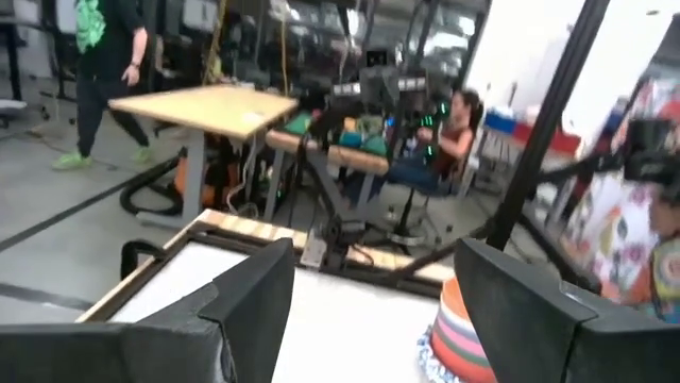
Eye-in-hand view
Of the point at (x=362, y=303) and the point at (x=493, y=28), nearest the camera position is the point at (x=362, y=303).
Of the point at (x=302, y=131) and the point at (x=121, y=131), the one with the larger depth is the point at (x=121, y=131).
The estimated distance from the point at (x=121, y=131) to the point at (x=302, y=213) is 2.8 m.
